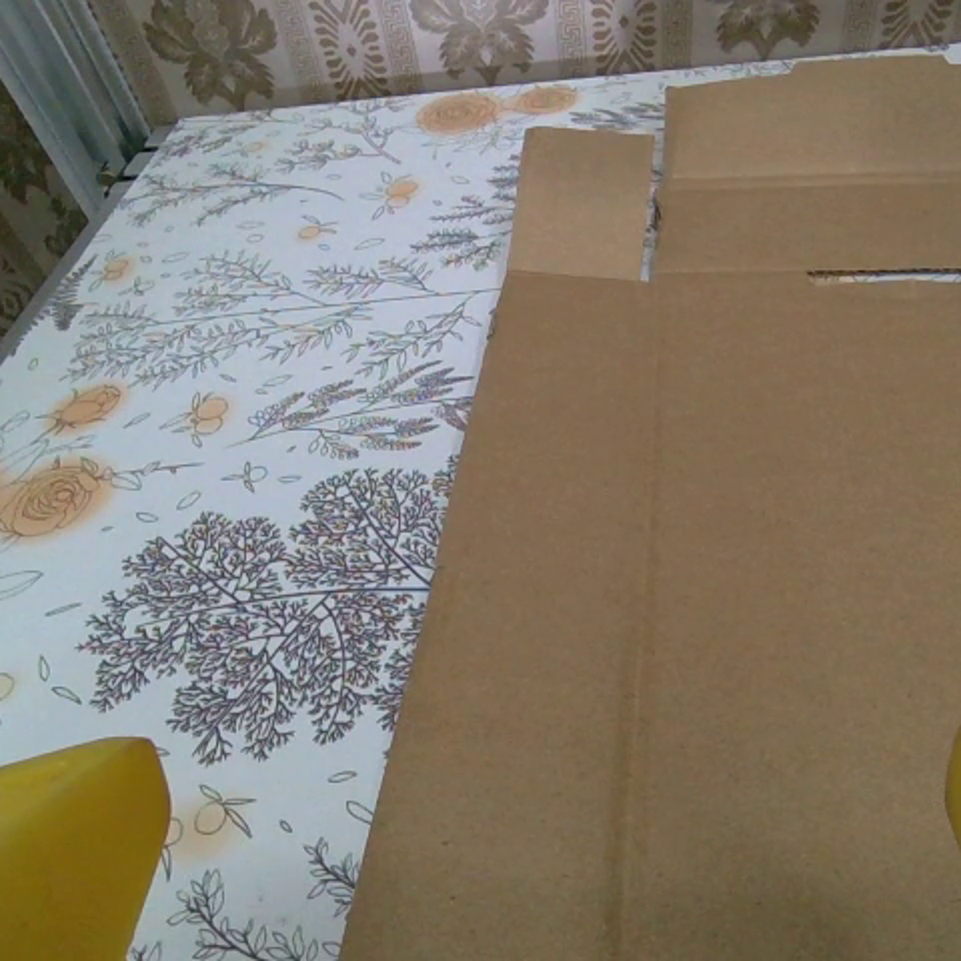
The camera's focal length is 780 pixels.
[INFO] TCP to the cardboard at (779, 525) along tool axis: 10cm
[INFO] sideways alignment to the cardboard at (779, 525): right by 6cm
